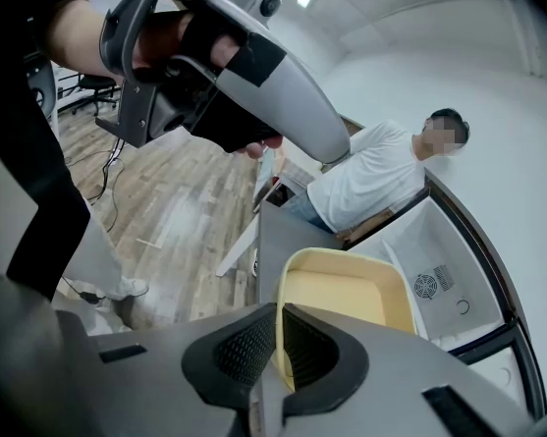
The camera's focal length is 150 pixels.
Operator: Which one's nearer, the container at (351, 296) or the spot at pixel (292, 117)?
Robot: Weighing the container at (351, 296) against the spot at pixel (292, 117) for camera distance, the nearer is the spot at pixel (292, 117).
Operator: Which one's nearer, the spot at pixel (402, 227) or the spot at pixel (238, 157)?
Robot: Weighing the spot at pixel (402, 227) against the spot at pixel (238, 157) for camera distance, the nearer is the spot at pixel (402, 227).
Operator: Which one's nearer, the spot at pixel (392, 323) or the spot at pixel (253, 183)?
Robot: Weighing the spot at pixel (392, 323) against the spot at pixel (253, 183) for camera distance, the nearer is the spot at pixel (392, 323).
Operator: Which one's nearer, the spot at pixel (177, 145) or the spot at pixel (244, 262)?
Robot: Weighing the spot at pixel (177, 145) against the spot at pixel (244, 262) for camera distance, the nearer is the spot at pixel (244, 262).
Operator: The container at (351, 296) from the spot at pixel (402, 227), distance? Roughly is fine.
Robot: Measured point to point, the container at (351, 296) and the spot at pixel (402, 227) are 41 centimeters apart.
